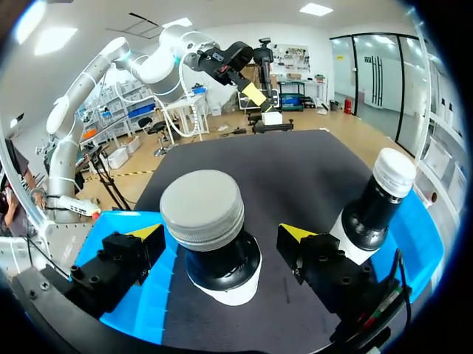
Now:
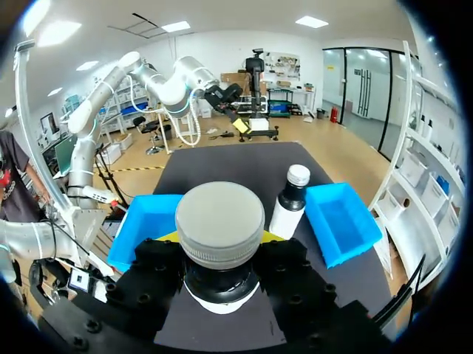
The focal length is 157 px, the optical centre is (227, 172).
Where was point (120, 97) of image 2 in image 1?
[126, 100]
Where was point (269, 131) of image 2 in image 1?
[283, 125]
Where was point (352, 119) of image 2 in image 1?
[366, 110]
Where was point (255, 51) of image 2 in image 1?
[262, 41]
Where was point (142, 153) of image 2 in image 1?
[149, 155]
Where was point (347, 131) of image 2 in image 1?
[362, 122]
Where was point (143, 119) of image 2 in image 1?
[150, 120]
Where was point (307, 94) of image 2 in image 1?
[318, 86]
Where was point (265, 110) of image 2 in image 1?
[277, 104]
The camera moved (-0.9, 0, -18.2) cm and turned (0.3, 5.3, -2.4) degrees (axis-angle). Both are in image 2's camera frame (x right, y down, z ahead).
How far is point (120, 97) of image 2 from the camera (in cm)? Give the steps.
Same point in image 1: (126, 100)
Lens distortion: too large to triangulate
Depth by eye ≈ 323.2 cm
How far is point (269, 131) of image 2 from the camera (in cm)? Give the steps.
Same point in image 1: (283, 125)
Lens distortion: too large to triangulate
Depth by eye ≈ 250.4 cm
